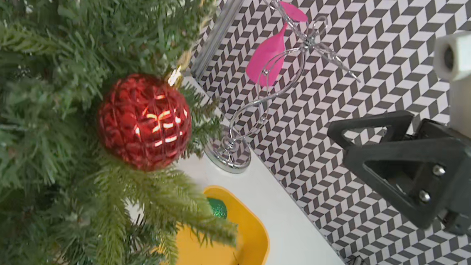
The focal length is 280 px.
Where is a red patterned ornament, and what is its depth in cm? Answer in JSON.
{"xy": [144, 112], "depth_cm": 14.9}
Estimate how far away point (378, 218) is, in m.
0.713
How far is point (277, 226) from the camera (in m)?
0.686
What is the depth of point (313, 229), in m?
0.743
